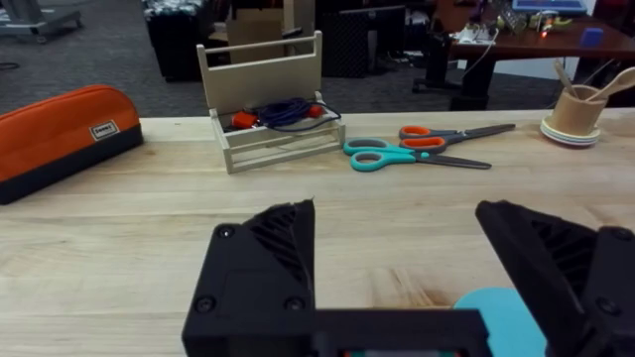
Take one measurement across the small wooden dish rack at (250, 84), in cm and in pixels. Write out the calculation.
Actual size ≈ 18.3 cm
Opposite edges: (209, 110), (320, 85)
Size in pixels = sqrt((320 - 209)^2 + (110 - 85)^2) = 114 px
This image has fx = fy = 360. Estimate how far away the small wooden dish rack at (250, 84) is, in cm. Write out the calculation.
Distance from the camera = focal length * actual size / size in pixels = 360 * 18.3 / 114 = 57.8 cm
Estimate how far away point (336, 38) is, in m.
2.97
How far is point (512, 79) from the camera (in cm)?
296.5
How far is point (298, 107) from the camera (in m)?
0.57
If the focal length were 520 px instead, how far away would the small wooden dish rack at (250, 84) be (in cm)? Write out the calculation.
Distance from the camera = focal length * actual size / size in pixels = 520 * 18.3 / 114 = 83.5 cm
